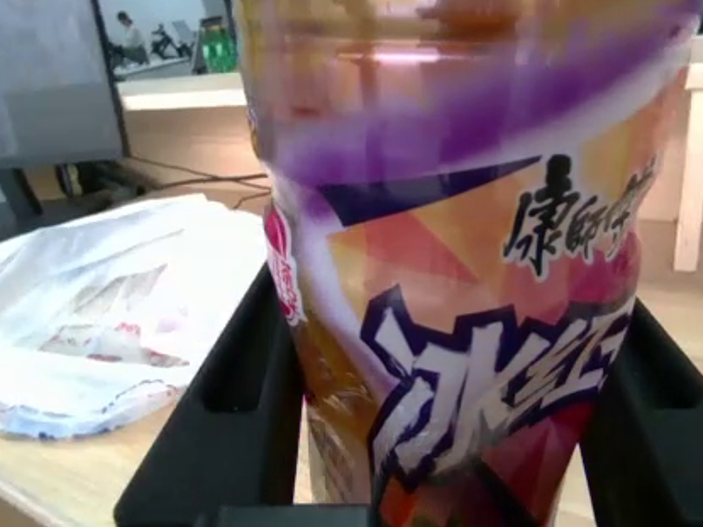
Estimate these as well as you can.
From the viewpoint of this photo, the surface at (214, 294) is 19.2 in away.
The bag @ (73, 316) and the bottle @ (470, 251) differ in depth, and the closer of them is the bottle.
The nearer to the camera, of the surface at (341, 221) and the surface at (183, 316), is the surface at (341, 221).
